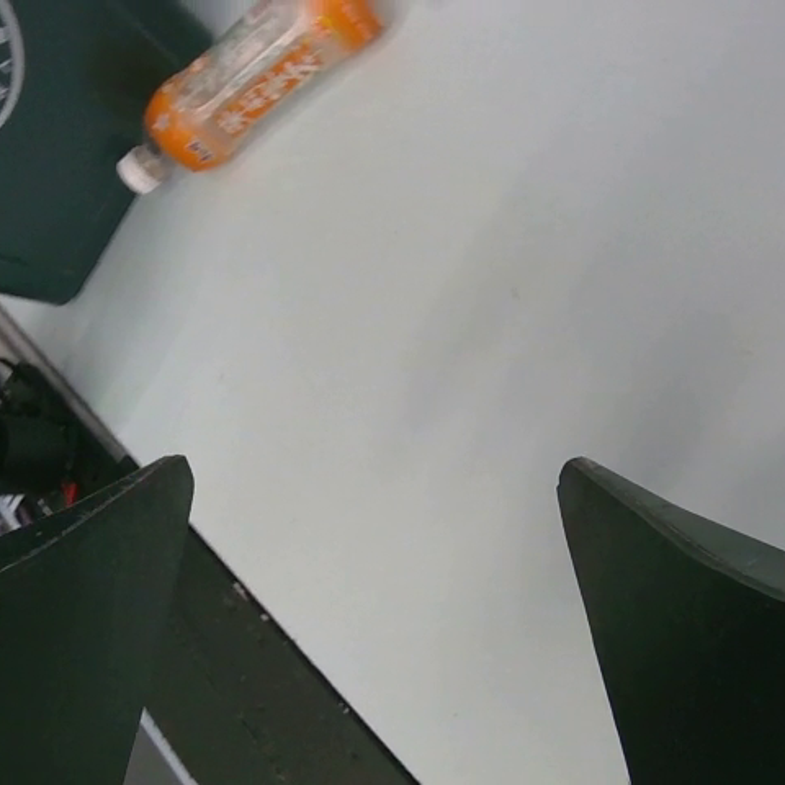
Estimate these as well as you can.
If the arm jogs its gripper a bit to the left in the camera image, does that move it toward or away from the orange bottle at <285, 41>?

Toward

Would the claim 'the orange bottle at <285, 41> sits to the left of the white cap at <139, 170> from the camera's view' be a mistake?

Yes

